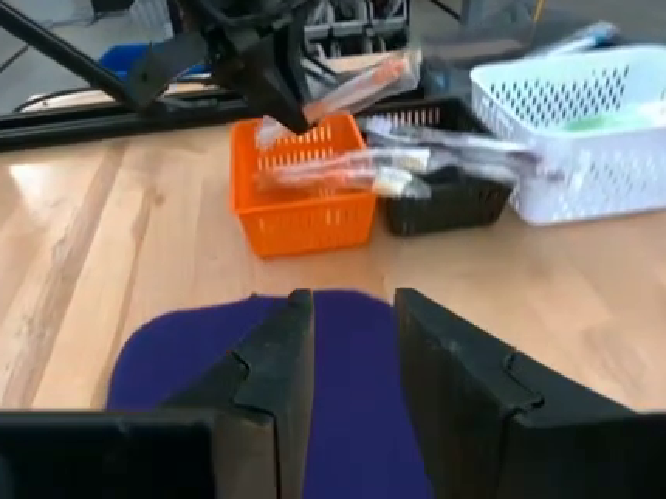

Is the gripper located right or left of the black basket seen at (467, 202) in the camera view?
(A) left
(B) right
A
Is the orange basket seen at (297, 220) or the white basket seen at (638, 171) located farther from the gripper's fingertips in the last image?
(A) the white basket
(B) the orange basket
A
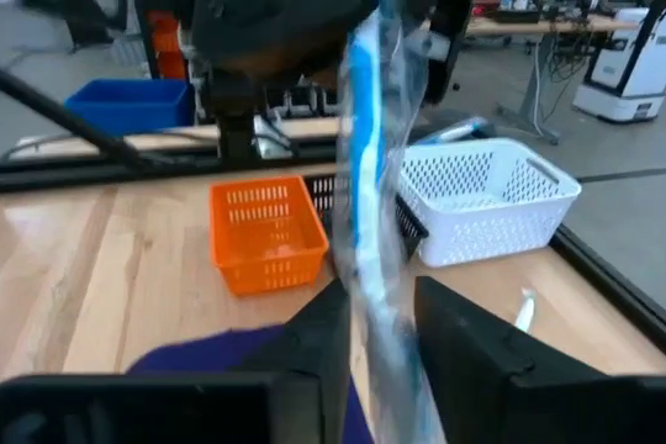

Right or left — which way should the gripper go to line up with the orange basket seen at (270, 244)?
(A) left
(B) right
A
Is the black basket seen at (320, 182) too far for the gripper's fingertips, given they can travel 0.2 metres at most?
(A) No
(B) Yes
B
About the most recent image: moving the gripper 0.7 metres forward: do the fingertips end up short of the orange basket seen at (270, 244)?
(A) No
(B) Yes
A
